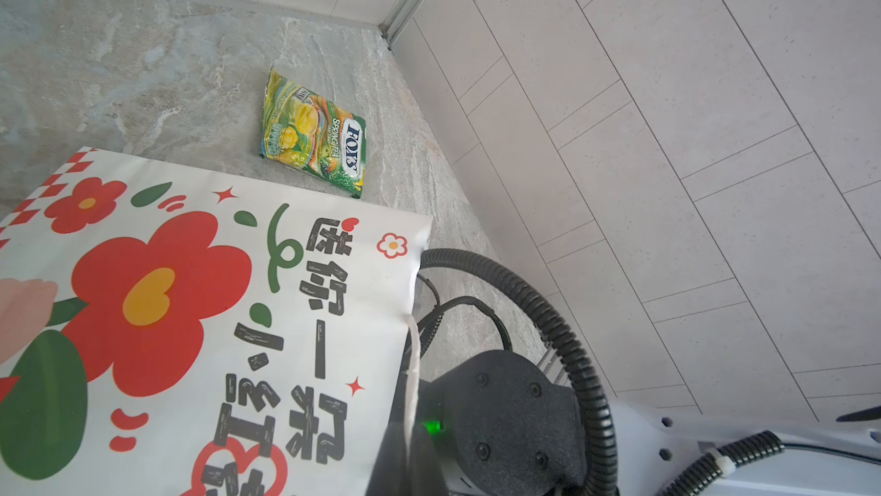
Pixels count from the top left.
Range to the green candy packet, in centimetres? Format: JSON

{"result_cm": 49.1}

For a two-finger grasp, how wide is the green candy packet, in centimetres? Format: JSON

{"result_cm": 15.8}

